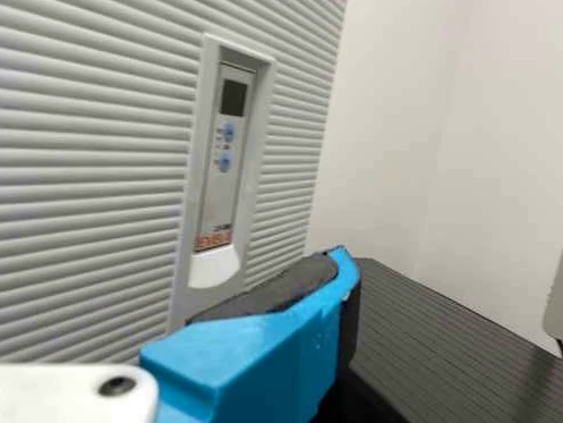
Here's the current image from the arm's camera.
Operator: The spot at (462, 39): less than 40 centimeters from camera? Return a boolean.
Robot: false
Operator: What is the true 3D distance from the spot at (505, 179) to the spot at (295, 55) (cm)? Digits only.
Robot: 57.8
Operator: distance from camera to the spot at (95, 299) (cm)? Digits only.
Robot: 23.6
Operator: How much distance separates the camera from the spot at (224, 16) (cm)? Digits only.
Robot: 26.2
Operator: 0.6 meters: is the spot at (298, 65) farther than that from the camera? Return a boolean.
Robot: false
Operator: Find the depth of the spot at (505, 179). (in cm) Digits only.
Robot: 79.9
